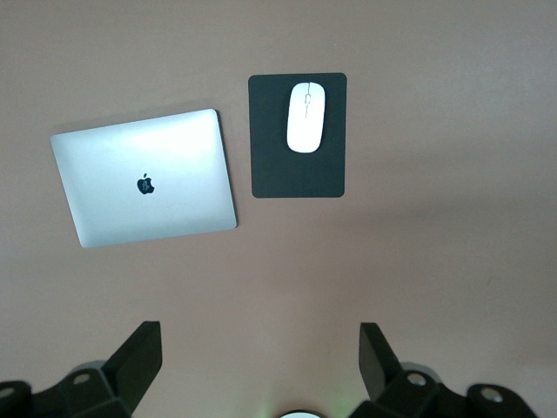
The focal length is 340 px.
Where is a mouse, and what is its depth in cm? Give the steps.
Pixel: (306, 109)
Edges: (302, 153), (309, 81)
Apparent span = √((309 - 302)² + (153 - 81)²) = 72 px
Physical span ≈ 11.5 cm
Depth = focal length · physical span / apparent span = 340 · 11.5 / 72 = 54.3 cm
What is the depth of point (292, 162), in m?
0.589
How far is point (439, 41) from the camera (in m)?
0.536
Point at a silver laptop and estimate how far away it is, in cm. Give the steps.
Pixel: (148, 178)
Edges: (66, 194), (226, 168)
Apparent span = √((226 - 66)² + (194 - 168)²) = 162 px
Physical span ≈ 30.4 cm
Depth = focal length · physical span / apparent span = 340 · 30.4 / 162 = 63.8 cm
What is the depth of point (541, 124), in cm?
55.7
